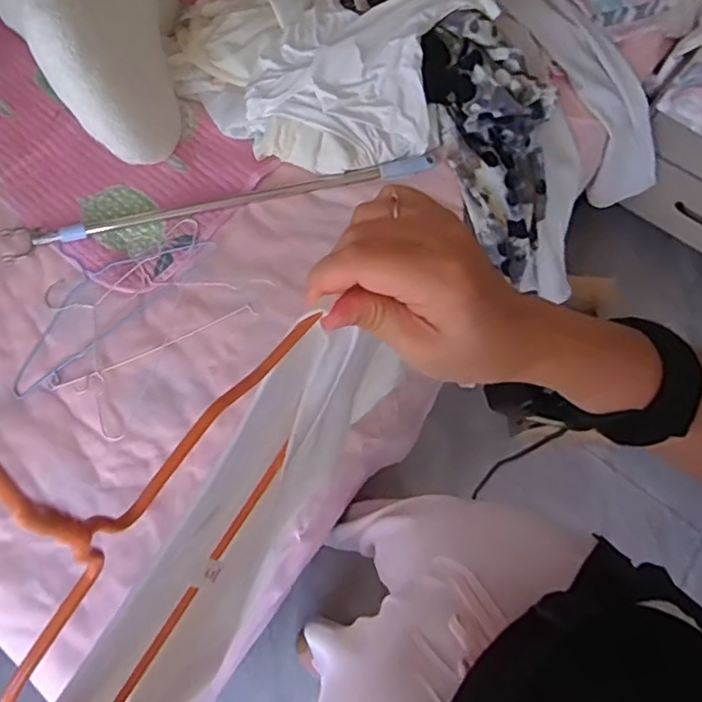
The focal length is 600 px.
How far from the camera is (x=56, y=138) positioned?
992mm

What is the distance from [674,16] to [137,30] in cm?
107.6

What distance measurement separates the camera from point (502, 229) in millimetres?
1051

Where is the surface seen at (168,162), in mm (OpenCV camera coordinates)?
(-331, -341, 1012)

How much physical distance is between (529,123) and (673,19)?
1.532 ft

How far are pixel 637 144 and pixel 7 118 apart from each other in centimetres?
126.7

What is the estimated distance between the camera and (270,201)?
1.025 m

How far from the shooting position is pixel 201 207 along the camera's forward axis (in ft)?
3.270

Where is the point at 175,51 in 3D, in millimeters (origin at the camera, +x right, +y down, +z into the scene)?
(-334, -571, 1042)

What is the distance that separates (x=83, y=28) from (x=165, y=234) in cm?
34.2

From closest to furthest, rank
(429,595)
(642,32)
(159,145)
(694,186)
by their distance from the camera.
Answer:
1. (429,595)
2. (159,145)
3. (642,32)
4. (694,186)

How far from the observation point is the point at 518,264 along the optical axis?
108.1 cm

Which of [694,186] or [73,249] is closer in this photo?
[73,249]

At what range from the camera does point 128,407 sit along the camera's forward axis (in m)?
0.875

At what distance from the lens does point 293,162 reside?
103.5 cm

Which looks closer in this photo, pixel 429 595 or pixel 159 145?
pixel 429 595

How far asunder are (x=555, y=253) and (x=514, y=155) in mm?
206

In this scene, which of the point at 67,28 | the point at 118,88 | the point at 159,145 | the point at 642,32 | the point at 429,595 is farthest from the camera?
the point at 642,32

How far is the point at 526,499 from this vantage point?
4.721 ft

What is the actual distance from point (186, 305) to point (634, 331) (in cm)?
73.5

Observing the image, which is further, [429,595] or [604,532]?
[604,532]

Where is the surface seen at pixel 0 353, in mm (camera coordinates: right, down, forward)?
(-542, 4, 871)

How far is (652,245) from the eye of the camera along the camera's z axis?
5.070 feet
